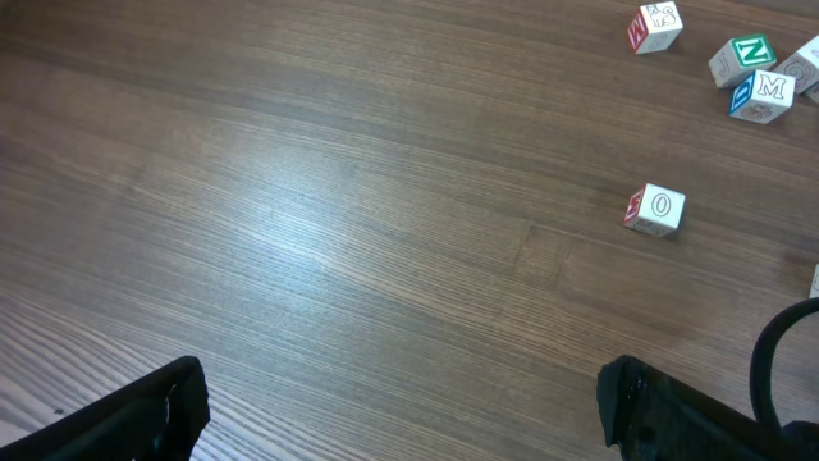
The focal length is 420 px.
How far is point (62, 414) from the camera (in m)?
0.348
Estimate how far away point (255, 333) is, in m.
0.353
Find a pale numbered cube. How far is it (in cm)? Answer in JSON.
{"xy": [763, 94], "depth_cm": 34.1}
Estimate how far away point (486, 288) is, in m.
0.346
